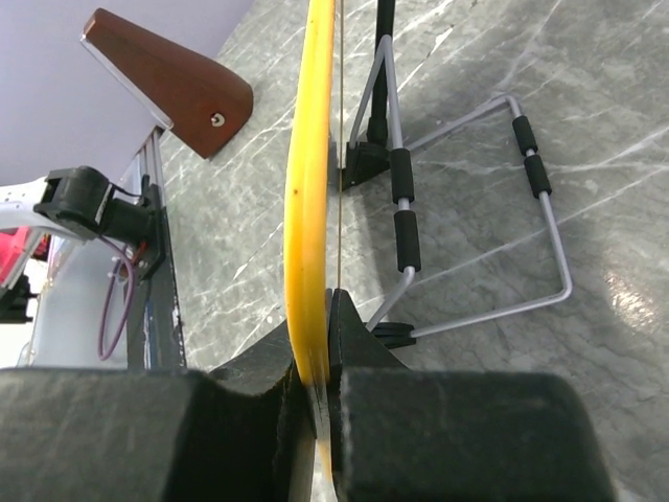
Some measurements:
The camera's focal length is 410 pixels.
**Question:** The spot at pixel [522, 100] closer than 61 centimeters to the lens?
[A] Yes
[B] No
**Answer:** A

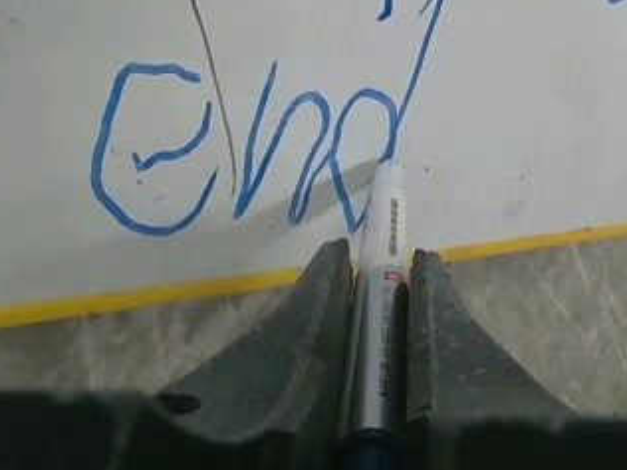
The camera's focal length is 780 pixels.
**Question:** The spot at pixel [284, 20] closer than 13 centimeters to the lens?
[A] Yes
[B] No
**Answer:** B

